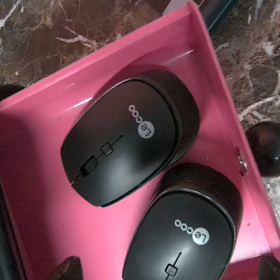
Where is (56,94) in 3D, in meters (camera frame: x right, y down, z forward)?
(-0.053, -0.027, 0.148)

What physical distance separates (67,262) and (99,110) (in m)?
0.077

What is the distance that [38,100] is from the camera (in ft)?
0.487

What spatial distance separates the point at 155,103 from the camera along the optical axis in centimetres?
12.0

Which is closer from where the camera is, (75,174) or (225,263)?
(225,263)

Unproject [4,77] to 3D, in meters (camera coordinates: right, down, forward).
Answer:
(-0.234, -0.103, 0.415)

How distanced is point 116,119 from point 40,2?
323mm

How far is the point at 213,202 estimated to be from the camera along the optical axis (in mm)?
114

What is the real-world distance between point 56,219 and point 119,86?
4.29 inches

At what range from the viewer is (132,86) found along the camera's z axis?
0.126 meters

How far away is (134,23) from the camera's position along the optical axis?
0.913ft

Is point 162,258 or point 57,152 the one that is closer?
point 162,258

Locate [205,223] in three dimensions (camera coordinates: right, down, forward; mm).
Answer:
(37, 43, 115)

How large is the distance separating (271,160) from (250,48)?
152 millimetres

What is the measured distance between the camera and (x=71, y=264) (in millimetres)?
90

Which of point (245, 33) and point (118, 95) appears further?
point (245, 33)

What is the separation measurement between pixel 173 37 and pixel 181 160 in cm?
7.3

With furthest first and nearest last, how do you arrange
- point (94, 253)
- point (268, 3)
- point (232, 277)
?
point (268, 3), point (94, 253), point (232, 277)

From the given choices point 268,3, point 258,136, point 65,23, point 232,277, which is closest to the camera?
point 258,136

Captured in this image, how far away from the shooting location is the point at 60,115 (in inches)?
6.62

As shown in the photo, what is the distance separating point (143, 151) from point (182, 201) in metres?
0.035

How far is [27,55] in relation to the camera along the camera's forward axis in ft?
1.250

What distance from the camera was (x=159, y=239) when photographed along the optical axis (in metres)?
0.127
